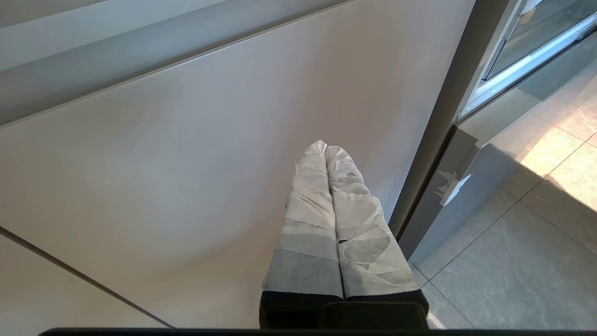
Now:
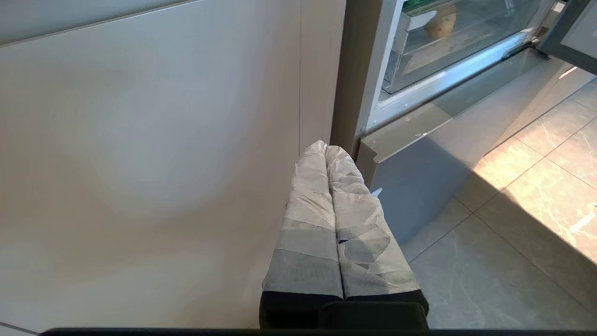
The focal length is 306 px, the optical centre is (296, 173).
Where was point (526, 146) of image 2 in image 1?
[565, 132]
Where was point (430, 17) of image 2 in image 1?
[538, 1]
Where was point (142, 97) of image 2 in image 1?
[321, 87]
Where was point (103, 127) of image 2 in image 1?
[288, 116]
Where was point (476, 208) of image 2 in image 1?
[521, 196]
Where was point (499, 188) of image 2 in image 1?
[542, 175]
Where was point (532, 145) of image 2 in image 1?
[571, 130]
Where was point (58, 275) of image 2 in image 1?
[211, 266]
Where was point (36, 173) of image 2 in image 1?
[231, 163]
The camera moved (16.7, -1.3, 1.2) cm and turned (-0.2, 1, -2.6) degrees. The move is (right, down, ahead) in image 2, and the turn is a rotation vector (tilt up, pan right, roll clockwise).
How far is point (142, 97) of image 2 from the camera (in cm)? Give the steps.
Match in image 1: (321, 87)
Lens distortion: small
Without the rotation = (321, 87) rotated by (0.2, -1, 2.6) degrees = (320, 87)
Disparity in x = 320 − 142 = 178 px
Pixels from centre = 320 − 296 = 24 px
Depth = (focal length × move right − pixels from centre × move ahead) ÷ disparity = (306 × 16.7 − 24 × 1.2) ÷ 178 = (5110.2 − 28.8) ÷ 178 = 5081.4 ÷ 178 = 28.5 cm
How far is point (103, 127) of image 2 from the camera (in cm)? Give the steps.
Match in image 1: (288, 116)
Lens distortion: small
Without the rotation = (288, 116) rotated by (0.2, -1, 2.6) degrees = (285, 114)
Disparity in x = 285 − 103 = 182 px
Pixels from centre = 285 − 296 = -11 px
Depth = (focal length × move right − pixels from centre × move ahead) ÷ disparity = (306 × 16.7 − (-11) × 1.2) ÷ 182 = (5110.2 − (-13.2)) ÷ 182 = 5123.4 ÷ 182 = 28.2 cm
